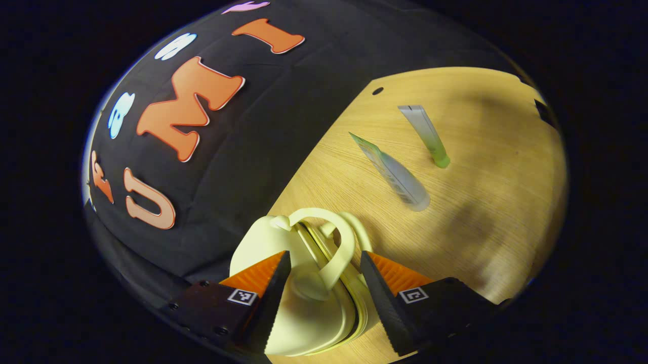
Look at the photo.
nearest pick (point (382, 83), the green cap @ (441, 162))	The green cap @ (441, 162).
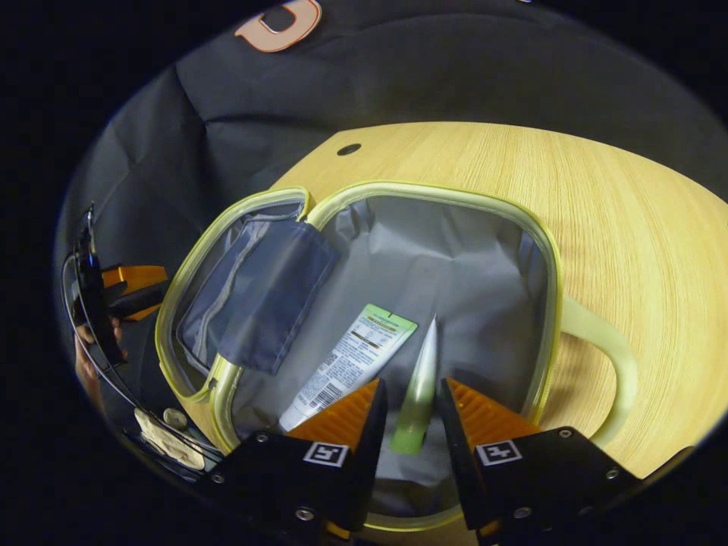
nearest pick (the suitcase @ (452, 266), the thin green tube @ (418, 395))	The thin green tube.
